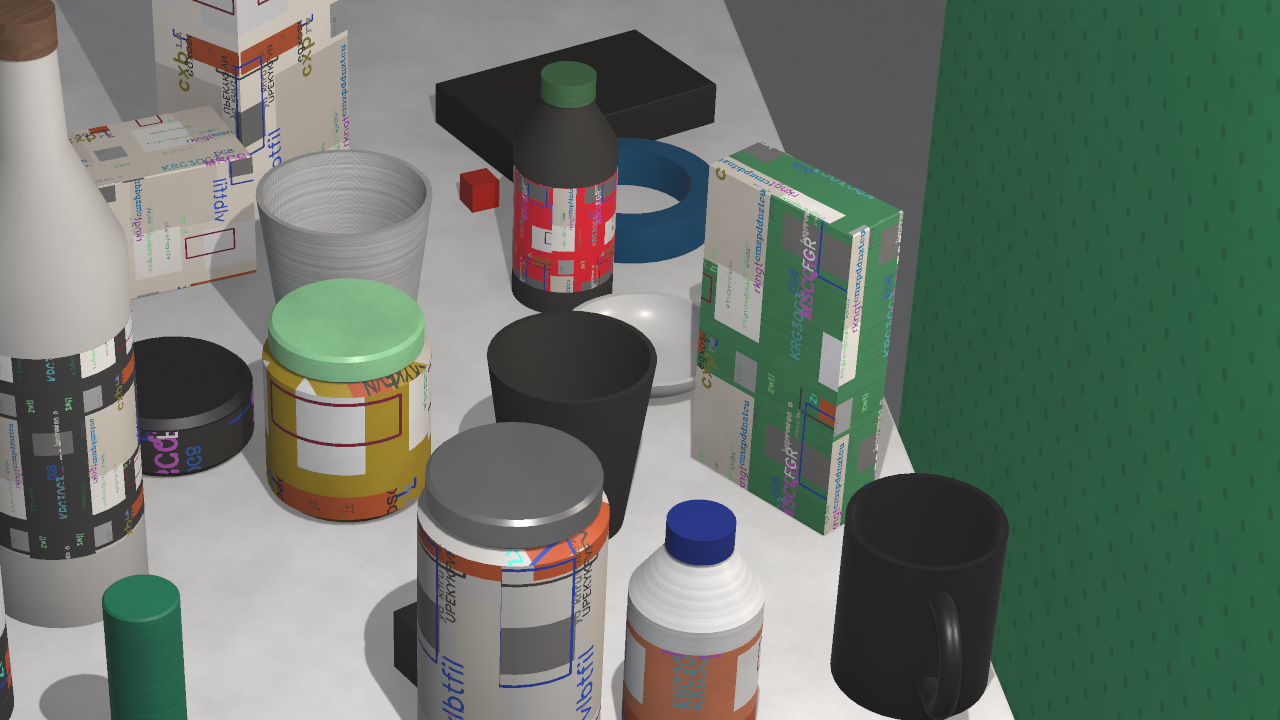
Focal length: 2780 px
What's the distance from my viewpoint to the can @ (191,405)? [metres] 1.40 meters
Check whether the distance from the camera to the box @ (625,95) is below 4 meters. yes
What's the distance to the bottle @ (693,623) from the camera position? [metres] 1.18 meters
the depth at the cube @ (479,190)? [metres] 1.63 meters
